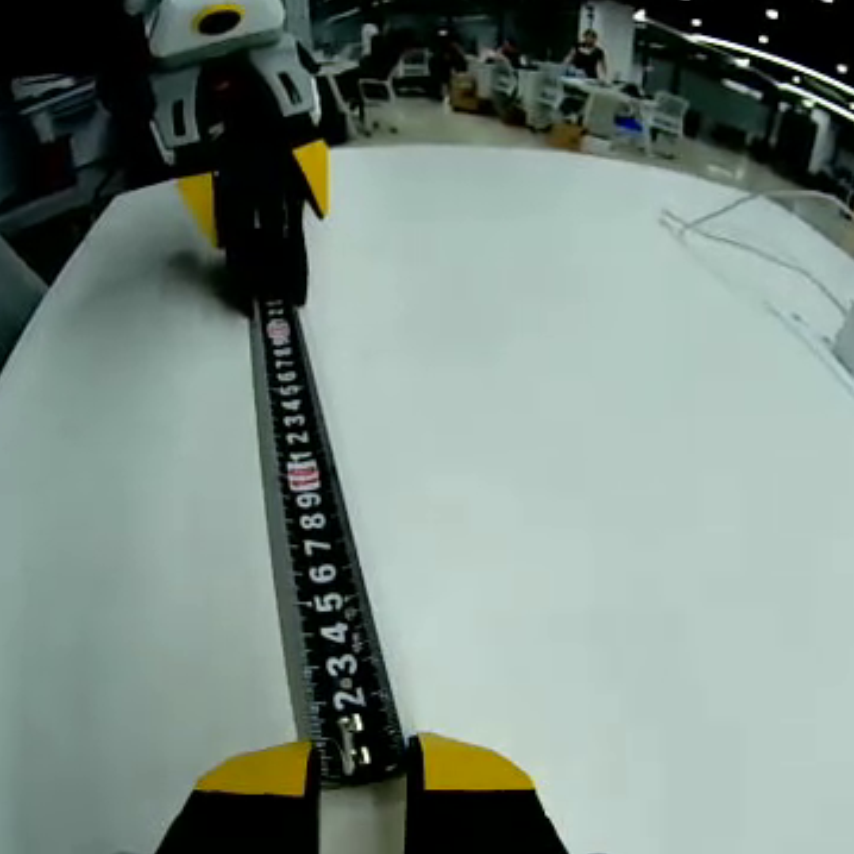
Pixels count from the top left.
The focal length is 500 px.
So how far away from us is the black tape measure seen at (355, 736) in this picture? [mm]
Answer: 120 millimeters or so.
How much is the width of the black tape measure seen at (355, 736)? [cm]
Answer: 2.6 centimeters wide.
